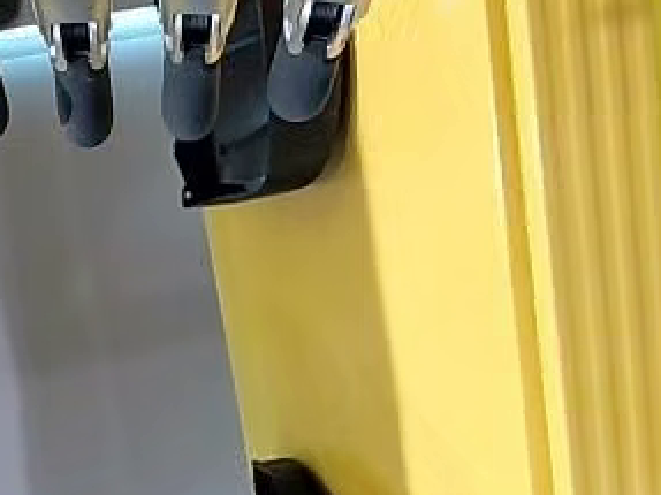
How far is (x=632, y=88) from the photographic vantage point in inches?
8.24

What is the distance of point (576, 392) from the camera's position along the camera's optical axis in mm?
221

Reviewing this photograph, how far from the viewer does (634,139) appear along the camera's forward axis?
0.21 metres

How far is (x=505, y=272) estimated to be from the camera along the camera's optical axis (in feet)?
0.73

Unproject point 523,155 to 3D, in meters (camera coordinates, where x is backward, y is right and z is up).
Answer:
(-0.209, 0.049, 0.024)

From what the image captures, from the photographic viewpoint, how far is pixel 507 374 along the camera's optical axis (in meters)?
0.23

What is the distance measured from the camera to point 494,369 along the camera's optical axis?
0.791 ft

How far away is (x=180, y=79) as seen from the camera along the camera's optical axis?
0.547 feet

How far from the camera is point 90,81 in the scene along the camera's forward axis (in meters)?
0.16

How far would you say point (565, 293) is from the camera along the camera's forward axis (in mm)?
215

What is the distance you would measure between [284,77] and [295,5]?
0.068ft

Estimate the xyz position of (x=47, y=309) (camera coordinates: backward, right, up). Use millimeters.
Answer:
(-930, -381, -85)

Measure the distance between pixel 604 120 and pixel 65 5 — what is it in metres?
0.14

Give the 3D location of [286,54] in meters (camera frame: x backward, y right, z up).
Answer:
(-0.160, -0.010, 0.042)
